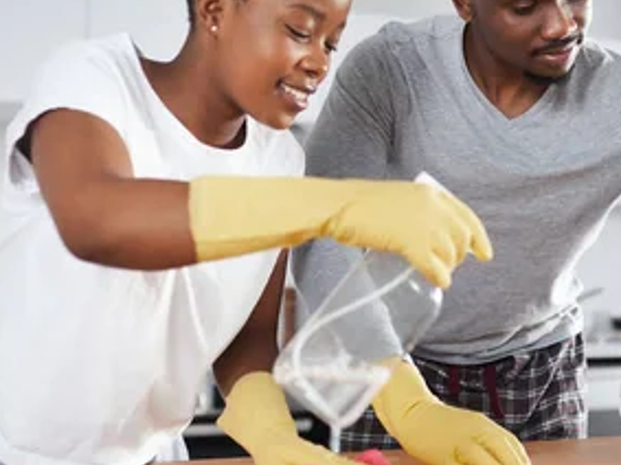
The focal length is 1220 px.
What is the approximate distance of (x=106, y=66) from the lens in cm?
123

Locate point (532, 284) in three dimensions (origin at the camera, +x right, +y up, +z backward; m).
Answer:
(0.32, -0.08, -1.76)

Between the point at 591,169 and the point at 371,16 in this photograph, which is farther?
the point at 371,16

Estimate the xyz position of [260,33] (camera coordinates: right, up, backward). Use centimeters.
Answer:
(-5, 20, -125)

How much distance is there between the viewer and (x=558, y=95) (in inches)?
67.4

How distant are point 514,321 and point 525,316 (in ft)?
0.06

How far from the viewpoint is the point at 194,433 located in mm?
3593

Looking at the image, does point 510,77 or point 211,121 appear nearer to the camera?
point 211,121

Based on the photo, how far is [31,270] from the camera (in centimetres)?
122

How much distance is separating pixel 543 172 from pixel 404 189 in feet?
2.19

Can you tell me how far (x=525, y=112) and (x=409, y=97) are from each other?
0.17 meters

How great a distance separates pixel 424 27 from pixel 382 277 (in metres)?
0.83

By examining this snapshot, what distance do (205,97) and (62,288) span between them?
256 millimetres

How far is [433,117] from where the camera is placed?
175 centimetres

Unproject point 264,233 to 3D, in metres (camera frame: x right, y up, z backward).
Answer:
(-0.04, 0.00, -1.04)

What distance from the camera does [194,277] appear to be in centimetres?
129

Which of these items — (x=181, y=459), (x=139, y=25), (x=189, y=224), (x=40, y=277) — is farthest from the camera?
(x=139, y=25)

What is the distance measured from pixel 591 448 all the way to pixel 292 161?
0.53 meters

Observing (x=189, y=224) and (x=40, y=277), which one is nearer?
(x=189, y=224)

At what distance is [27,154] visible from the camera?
1.26 metres

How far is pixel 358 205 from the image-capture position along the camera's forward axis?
105 cm

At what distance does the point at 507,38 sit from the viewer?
1.60 metres

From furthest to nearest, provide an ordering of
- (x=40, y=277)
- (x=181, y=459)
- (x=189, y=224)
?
(x=181, y=459) → (x=40, y=277) → (x=189, y=224)
